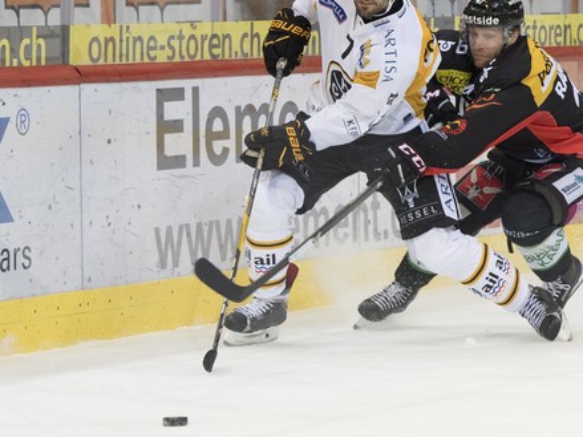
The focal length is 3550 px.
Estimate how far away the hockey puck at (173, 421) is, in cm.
852.3
